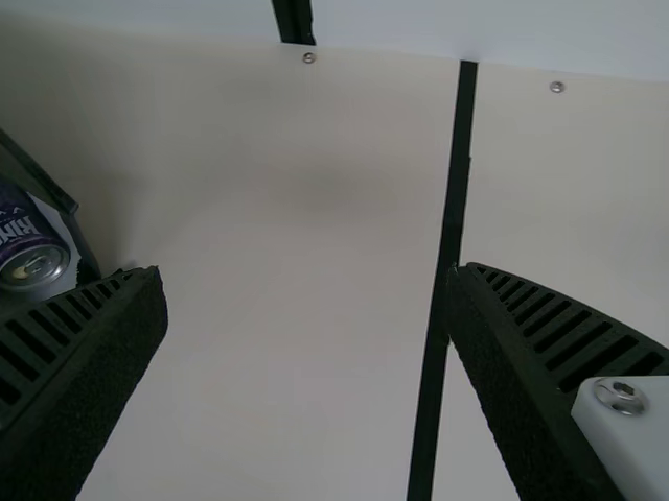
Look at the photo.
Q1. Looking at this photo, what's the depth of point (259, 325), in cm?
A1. 35.1 cm.

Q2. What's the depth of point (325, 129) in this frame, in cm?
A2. 41.1 cm.

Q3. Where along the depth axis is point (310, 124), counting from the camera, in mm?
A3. 413 mm.

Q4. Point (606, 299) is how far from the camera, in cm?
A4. 34.1 cm.

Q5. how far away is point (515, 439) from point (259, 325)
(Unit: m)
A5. 0.296 m.

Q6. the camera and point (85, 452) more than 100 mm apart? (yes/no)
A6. No.

